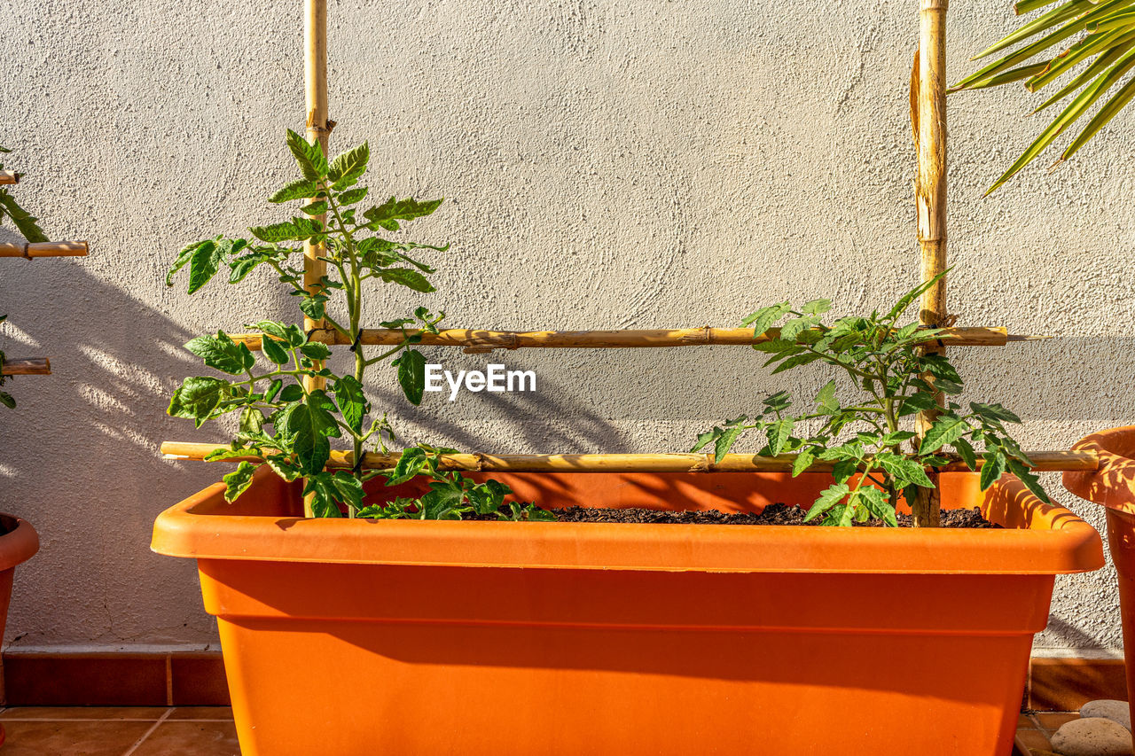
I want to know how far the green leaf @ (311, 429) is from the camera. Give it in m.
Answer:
About 0.788 m.
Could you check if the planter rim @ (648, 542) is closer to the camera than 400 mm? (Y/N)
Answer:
N
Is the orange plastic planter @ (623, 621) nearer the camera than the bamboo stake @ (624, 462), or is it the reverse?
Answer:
The orange plastic planter is nearer the lens.
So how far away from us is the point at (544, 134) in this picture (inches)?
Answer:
Around 44.0 in.
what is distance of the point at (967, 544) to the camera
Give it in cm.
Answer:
Around 72.8 cm.
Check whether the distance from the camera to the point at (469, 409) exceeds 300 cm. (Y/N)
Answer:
N
